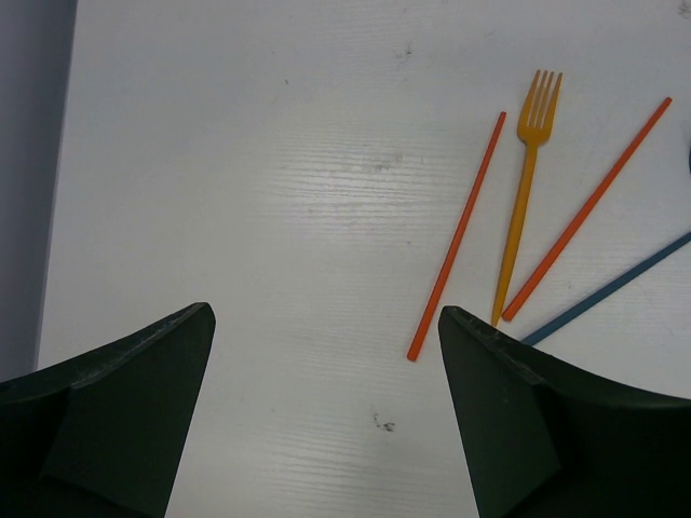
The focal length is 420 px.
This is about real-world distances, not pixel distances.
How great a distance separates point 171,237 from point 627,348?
13.24 inches

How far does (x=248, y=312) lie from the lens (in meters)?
0.316

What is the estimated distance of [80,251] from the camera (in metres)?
0.342

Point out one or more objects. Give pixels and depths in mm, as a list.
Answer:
- red-orange handle (588, 210): 284 mm
- dark blue handle (610, 291): 278 mm
- orange fork (524, 183): 291 mm
- orange stick-like utensil (459, 232): 296 mm

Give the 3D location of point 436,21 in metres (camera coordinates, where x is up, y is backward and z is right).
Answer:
(0.184, -0.314, 0.072)

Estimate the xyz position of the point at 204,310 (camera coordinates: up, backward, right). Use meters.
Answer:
(-0.015, -0.145, -0.047)

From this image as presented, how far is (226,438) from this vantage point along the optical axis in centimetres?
31.0

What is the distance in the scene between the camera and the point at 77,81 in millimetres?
356

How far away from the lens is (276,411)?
30.7 centimetres

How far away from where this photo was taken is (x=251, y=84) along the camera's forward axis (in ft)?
1.089

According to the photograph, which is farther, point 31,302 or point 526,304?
point 31,302

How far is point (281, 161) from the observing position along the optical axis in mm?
322

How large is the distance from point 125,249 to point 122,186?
53 mm

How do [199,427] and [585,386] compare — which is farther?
[199,427]

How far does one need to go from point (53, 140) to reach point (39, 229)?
80 millimetres

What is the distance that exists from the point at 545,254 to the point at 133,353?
0.886ft

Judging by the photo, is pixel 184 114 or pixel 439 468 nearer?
pixel 439 468

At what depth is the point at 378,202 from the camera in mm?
308
